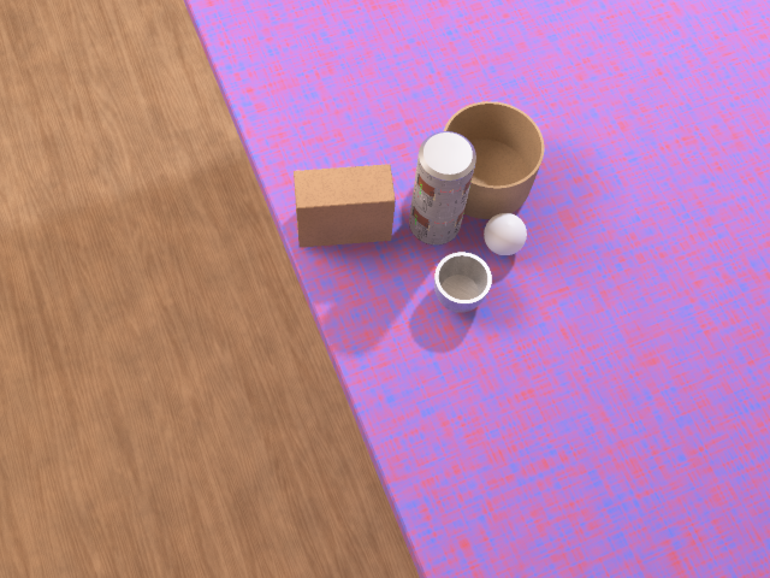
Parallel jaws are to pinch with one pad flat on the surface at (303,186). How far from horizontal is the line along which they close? 90 degrees
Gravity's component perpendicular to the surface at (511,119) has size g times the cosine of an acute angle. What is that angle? 89 degrees
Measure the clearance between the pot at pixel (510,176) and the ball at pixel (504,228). 0.8 cm
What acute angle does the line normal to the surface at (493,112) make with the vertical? 89 degrees
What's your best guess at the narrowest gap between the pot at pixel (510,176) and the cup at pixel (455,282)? 6.2 cm
